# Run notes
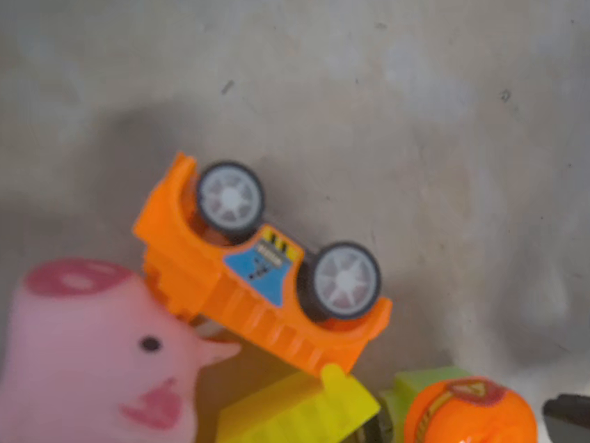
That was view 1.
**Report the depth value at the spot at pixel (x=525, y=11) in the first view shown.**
approx. 4.6 inches

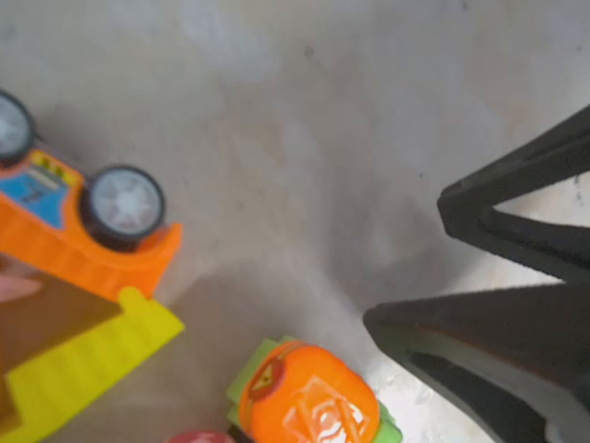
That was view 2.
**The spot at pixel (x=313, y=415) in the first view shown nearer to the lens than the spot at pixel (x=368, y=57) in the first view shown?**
yes

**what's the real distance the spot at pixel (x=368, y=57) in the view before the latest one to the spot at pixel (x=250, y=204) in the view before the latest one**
approx. 2.0 inches

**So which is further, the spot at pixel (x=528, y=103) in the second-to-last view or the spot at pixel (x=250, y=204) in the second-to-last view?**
the spot at pixel (x=528, y=103) in the second-to-last view

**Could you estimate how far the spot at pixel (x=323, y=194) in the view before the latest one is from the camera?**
approx. 4.2 inches

